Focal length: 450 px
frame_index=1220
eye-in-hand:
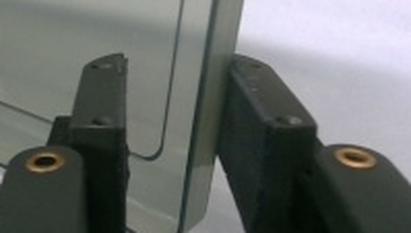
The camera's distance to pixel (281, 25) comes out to 0.171 metres.
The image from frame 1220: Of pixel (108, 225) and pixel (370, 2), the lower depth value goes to pixel (108, 225).
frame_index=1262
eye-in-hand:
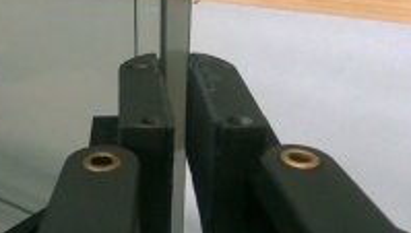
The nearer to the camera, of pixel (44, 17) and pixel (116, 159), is pixel (116, 159).
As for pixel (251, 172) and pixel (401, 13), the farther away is pixel (401, 13).
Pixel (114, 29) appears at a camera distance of 0.113 metres.
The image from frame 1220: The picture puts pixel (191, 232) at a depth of 0.137 metres.
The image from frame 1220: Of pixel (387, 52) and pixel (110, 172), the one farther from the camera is pixel (387, 52).
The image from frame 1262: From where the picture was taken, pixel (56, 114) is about 0.140 metres away.
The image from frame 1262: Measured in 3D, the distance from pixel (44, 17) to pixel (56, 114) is 0.032 metres.
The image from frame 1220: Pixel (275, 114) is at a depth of 0.076 metres.
